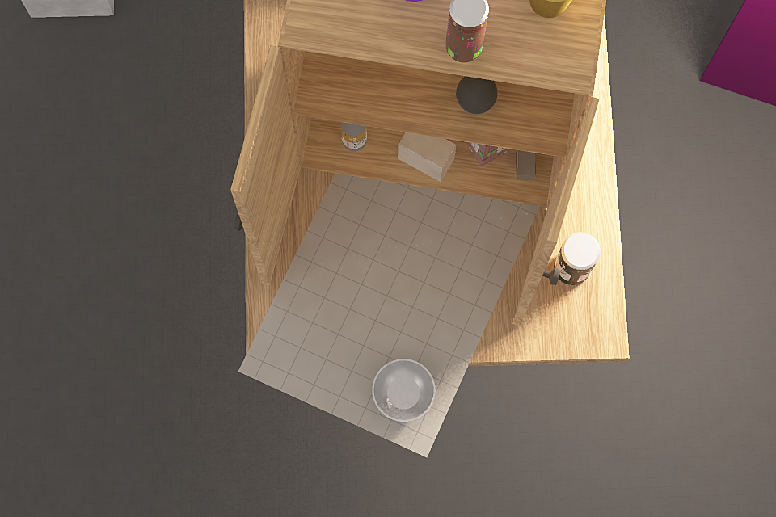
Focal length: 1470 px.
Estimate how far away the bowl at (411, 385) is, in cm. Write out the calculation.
Physical size ≈ 10.7 cm
Opposite edges: (375, 404), (431, 376)
Size in the image = √((431 − 375)² + (404 − 376)²) = 63 px
Depth = focal length × physical size ÷ size in the image = 1470 × 10.7 ÷ 63 = 249.7 cm
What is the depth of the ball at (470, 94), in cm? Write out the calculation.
Physical size ≈ 6.3 cm
Opposite edges: (456, 92), (495, 99)
Size in the image = √((495 − 456)² + (99 − 92)²) = 40 px
Depth = focal length × physical size ÷ size in the image = 1470 × 6.3 ÷ 40 = 231.5 cm
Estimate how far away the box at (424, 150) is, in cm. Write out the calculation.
Physical size ≈ 9.7 cm
Opposite edges: (402, 138), (450, 164)
Size in the image = √((450 − 402)² + (164 − 138)²) = 55 px
Depth = focal length × physical size ÷ size in the image = 1470 × 9.7 ÷ 55 = 259.3 cm
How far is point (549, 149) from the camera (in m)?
2.37
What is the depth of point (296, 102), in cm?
238.6
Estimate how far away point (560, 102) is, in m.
2.39
